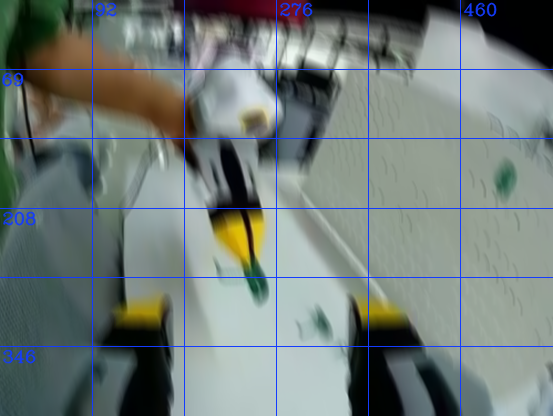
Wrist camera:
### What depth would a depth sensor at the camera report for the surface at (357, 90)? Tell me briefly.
42.9 cm, roughly.

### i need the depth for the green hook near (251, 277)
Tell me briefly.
Maybe 21.7 cm.

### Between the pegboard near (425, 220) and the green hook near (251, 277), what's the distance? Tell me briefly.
About 30.3 cm apart.

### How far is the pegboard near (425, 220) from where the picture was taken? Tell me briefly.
Looks like 33.8 cm.

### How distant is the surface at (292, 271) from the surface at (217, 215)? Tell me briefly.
~23.4 cm

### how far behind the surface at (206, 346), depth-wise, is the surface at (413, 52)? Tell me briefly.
That's about 224.9 cm.

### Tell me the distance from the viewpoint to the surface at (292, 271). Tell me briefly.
Approximately 40.6 cm.

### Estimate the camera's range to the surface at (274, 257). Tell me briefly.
Close to 41.9 cm.

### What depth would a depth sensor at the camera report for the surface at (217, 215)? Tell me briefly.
About 21.3 cm from the camera.

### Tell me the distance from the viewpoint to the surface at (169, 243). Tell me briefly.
The depth is 35.9 cm.

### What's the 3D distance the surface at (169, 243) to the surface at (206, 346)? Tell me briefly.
roughly 18.5 cm

